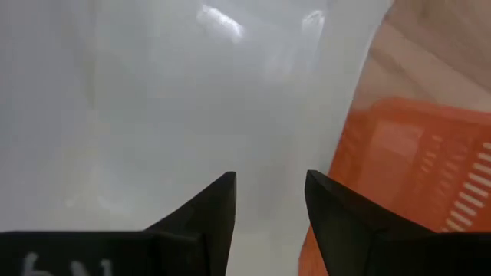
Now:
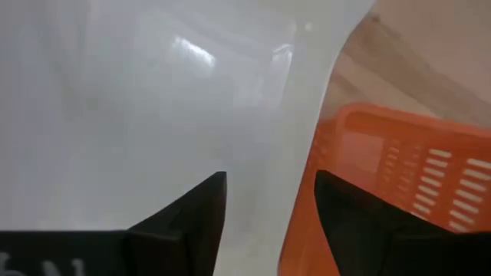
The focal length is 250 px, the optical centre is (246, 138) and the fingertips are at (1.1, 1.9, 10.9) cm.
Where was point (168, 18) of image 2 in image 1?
out of view
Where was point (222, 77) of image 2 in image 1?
[250, 48]
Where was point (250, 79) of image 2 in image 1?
[278, 50]
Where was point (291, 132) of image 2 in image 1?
[320, 114]
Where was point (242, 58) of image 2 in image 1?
[271, 27]
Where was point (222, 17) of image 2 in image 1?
out of view
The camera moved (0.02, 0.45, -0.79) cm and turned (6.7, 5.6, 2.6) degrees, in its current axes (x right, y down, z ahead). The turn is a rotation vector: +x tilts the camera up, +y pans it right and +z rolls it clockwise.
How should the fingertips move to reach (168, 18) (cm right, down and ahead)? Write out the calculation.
Match in image 1: out of view, so can't triangulate
Depth by eye ≈ 15.5 cm
Right of the camera ≈ -4.9 cm
Down from the camera ≈ -7.6 cm
Offset = (right, down, depth) − fingertips = (-4.9, -7.6, 15.5) − (1.1, 1.9, 10.9) = (-6.0, -9.5, 4.6) cm
Would closing now pinch that exact spot? no
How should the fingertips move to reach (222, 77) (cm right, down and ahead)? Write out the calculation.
Match in image 1: (250, 48)
Lens distortion: small
With the camera's turn undone = (250, 48) rotated by (-6.7, -5.6, -2.6) degrees = (222, 80)
Parallax in y = 80 − 77 = 3 px, too small to triangulate
Depth by eye ≈ 16.6 cm
Right of the camera = (x − centre x) × depth / focal length = (222 − 246) × 16.6 / 250 = -1.6 cm
Down from the camera = (y − centre y) × depth / focal length = (77 − 138) × 16.6 / 250 = -4.1 cm
Offset = (right, down, depth) − fingertips = (-1.6, -4.1, 16.6) − (1.1, 1.9, 10.9) = (-2.7, -6.0, 5.7) cm
Would closing now pinch that exact spot? no
